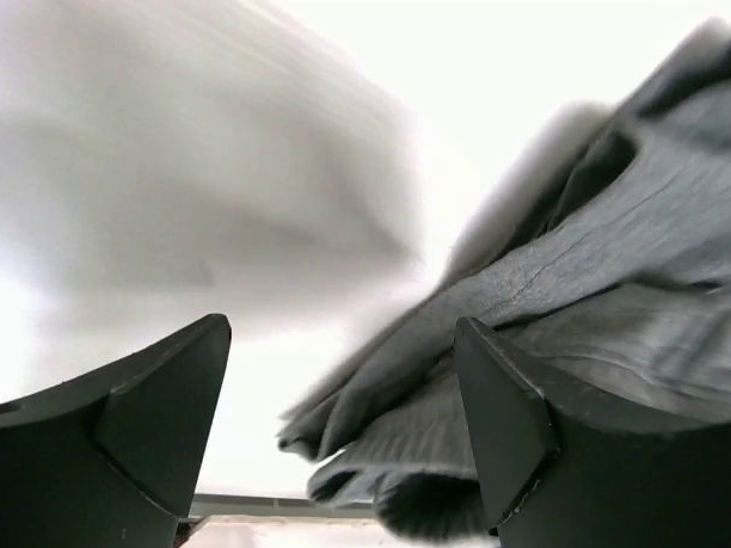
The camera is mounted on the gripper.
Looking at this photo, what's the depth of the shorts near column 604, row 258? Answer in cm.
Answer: 15.6 cm.
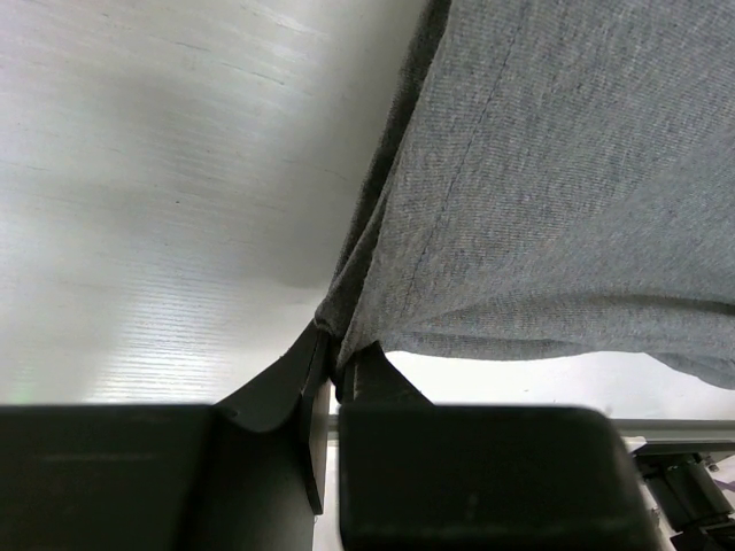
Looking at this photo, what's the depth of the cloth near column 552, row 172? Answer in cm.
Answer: 14.6 cm.
